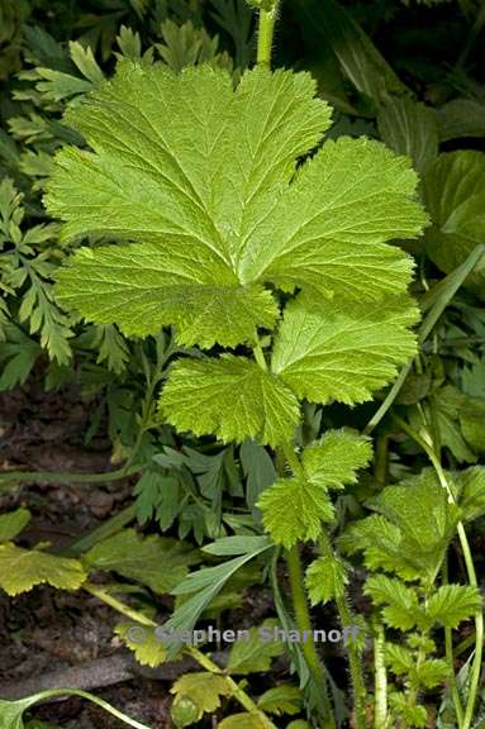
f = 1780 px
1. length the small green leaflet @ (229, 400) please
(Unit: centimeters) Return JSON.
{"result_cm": 3.4}
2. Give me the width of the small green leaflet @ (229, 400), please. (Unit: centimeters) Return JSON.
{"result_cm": 2.1}
